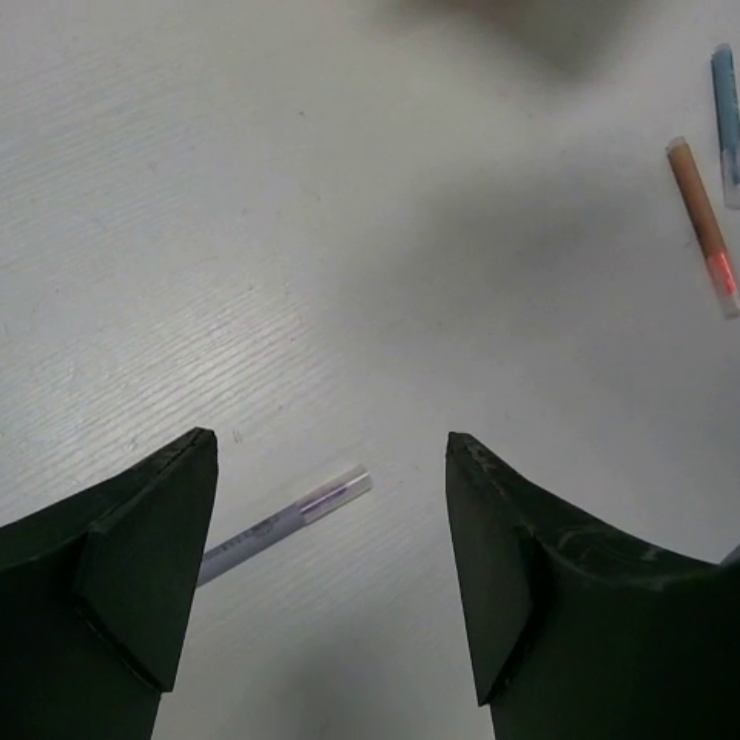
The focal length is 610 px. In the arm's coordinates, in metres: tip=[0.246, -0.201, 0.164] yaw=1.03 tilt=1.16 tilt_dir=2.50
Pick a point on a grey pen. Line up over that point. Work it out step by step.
Grey pen: at (329, 497)
Where the gripper would land: (273, 490)
Offset right in the picture: about 0.028 m
Offset up in the picture: about -0.003 m
Picture right, in the arm's axes = (cos(yaw), sin(yaw)) = (cos(1.03), sin(1.03)) = (0.515, 0.857)
Picture up, in the arm's axes = (-sin(yaw), cos(yaw)) = (-0.857, 0.515)
Move = offset right * picture right + offset up * picture up = 0.028 * (0.515, 0.857) + (-0.003) * (-0.857, 0.515) = (0.017, 0.022) m
New position = tip + move = (0.246, -0.201) + (0.017, 0.022) = (0.263, -0.179) m
Distance to move = sqrt(0.017^2 + 0.022^2) = 0.028 m
Lined up already (within 0.02 m)? 0.028 >= 0.02, so no
